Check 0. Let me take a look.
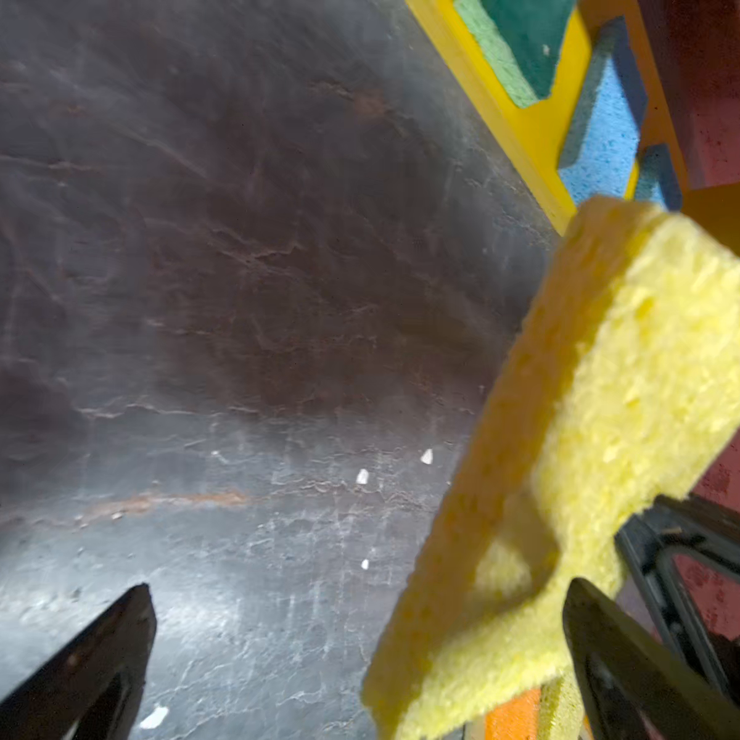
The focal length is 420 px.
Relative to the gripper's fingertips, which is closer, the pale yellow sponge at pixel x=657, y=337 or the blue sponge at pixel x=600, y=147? The pale yellow sponge
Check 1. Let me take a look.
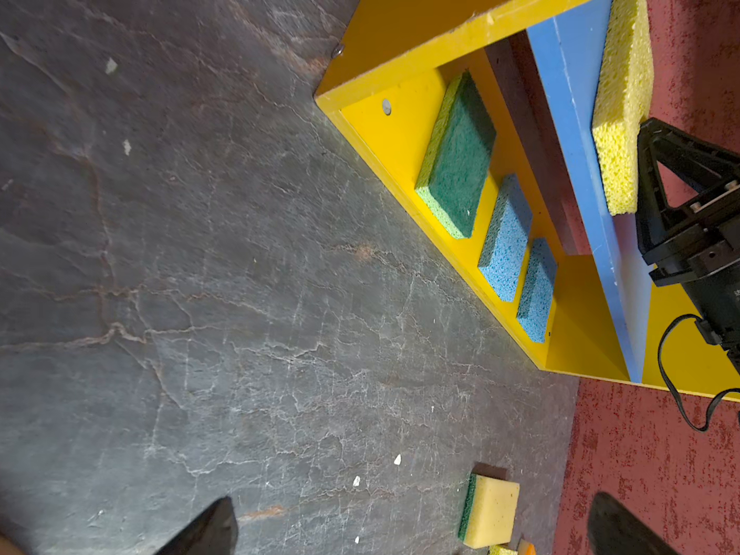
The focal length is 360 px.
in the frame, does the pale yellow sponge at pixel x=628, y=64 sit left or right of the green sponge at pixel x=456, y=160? Right
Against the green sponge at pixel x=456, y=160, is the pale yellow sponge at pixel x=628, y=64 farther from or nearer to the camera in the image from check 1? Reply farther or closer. Closer
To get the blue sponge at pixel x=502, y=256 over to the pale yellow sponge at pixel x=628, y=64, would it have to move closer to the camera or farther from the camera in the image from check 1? Closer
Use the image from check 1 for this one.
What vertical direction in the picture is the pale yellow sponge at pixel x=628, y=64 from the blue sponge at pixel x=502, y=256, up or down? Up
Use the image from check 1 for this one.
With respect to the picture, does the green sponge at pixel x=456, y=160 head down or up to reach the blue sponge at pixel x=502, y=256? Down
